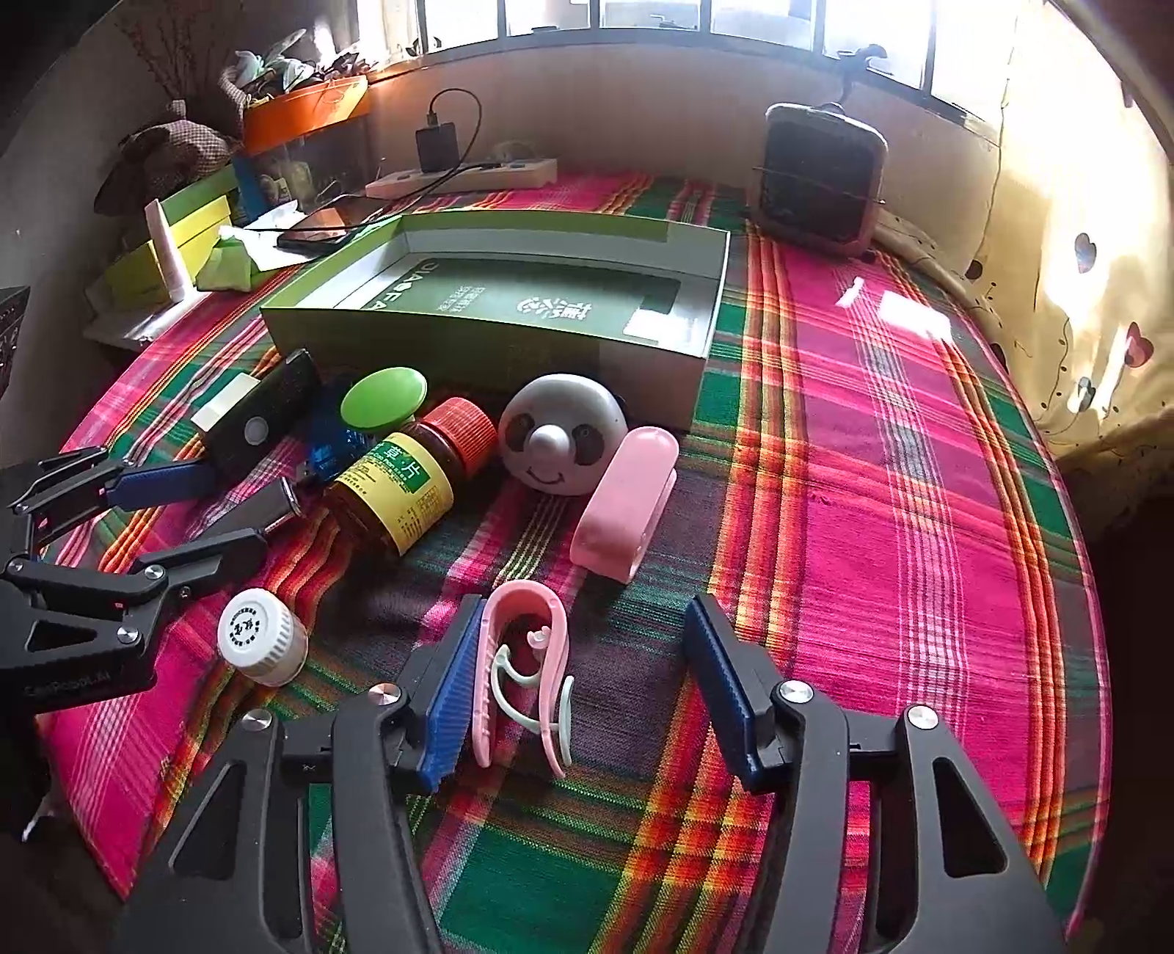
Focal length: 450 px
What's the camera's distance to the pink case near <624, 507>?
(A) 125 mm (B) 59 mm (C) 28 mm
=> A
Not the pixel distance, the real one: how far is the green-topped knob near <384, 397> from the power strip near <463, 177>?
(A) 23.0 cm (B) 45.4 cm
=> B
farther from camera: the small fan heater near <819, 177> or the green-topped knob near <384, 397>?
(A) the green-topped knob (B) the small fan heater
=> B
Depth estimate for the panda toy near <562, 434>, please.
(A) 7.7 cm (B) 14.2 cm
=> B
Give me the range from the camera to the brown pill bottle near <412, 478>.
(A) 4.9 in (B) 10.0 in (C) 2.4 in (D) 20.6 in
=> A
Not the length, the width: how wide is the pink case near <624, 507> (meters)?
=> 0.020 m
